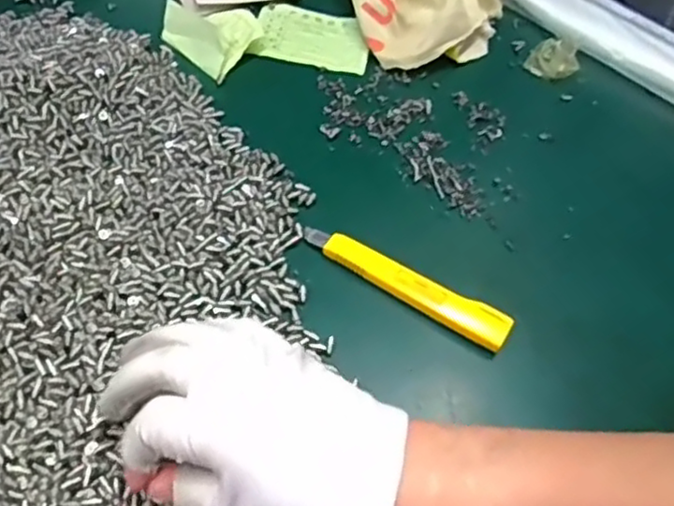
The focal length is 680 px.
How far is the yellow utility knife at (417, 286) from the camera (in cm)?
39.4
